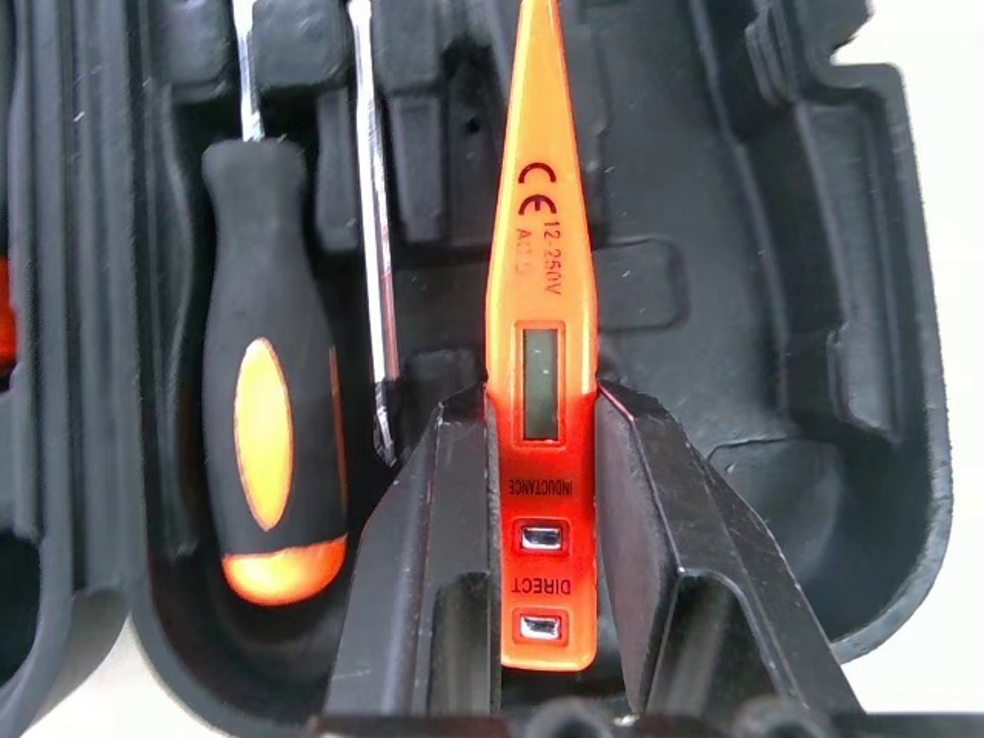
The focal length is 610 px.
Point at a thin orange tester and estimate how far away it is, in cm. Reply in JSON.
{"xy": [541, 308], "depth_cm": 9.0}
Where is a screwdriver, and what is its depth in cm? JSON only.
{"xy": [274, 460], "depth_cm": 10.1}
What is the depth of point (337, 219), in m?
0.115
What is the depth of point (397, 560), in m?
0.061
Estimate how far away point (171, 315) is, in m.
0.107
